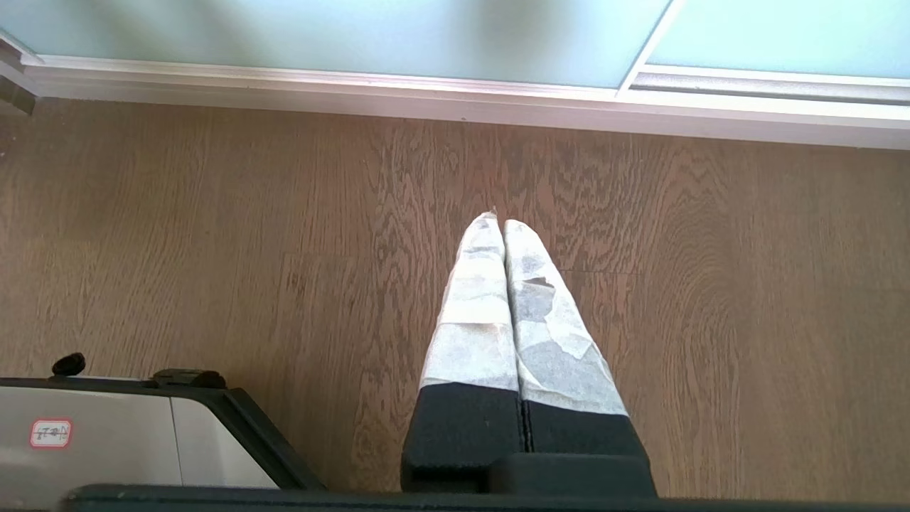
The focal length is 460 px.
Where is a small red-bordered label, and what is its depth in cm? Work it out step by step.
Position in the image: (50, 432)
Endpoints: (30, 434), (71, 434)
Span in pixels = 71 - 30 = 41 px
Real span ≈ 3.3 cm
Distance from the camera = focal length × real span / span in pixels = 460 × 3.3 / 41 = 37.0 cm
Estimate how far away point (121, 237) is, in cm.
68.2
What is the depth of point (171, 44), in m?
0.60
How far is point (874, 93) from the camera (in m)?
0.63
